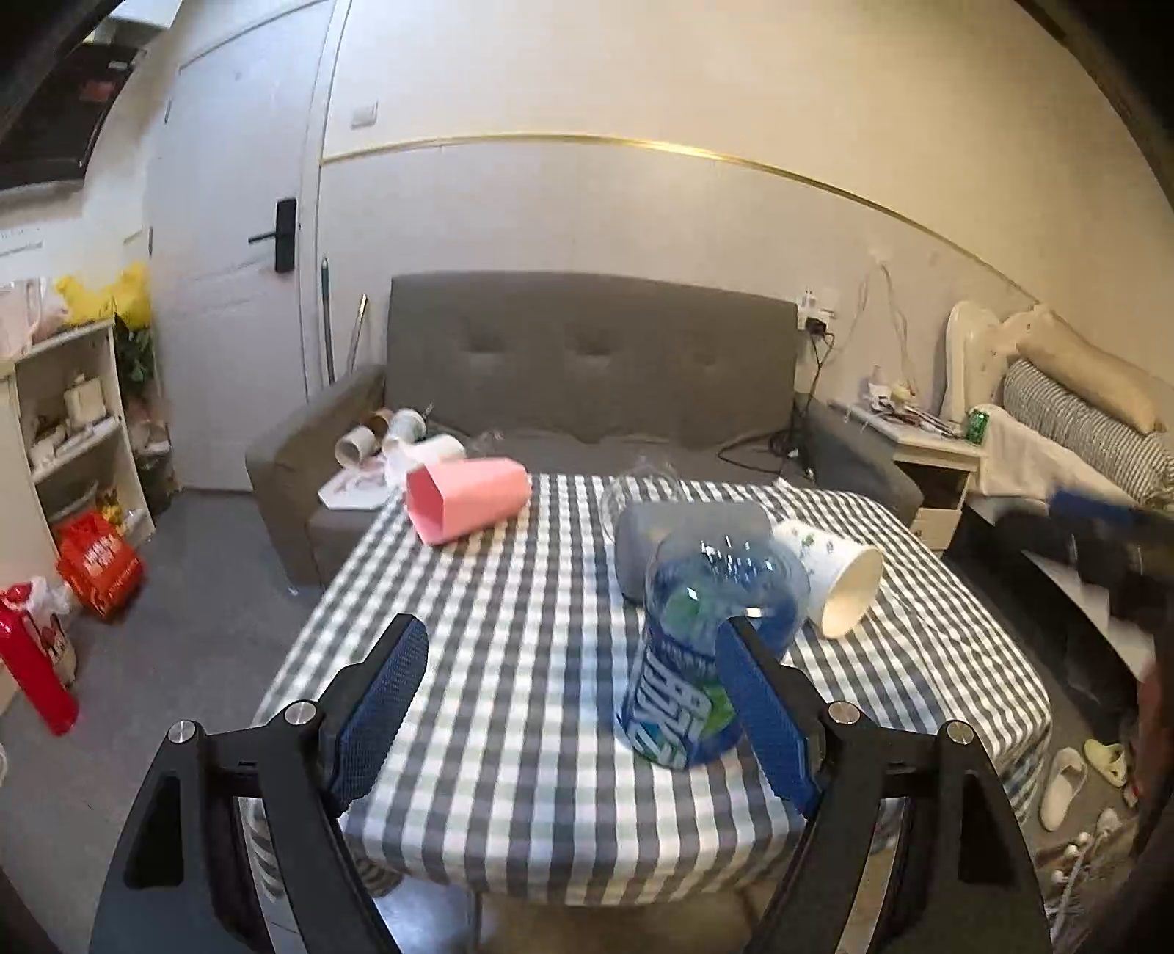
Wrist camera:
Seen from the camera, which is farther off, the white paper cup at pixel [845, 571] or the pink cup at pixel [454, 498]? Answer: the pink cup
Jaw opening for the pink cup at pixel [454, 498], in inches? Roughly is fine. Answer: About 2 in, judging by the image.
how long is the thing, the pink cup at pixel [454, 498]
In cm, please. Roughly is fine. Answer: 11 cm, roughly.
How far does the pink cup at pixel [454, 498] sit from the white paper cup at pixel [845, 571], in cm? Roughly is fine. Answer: ~28 cm
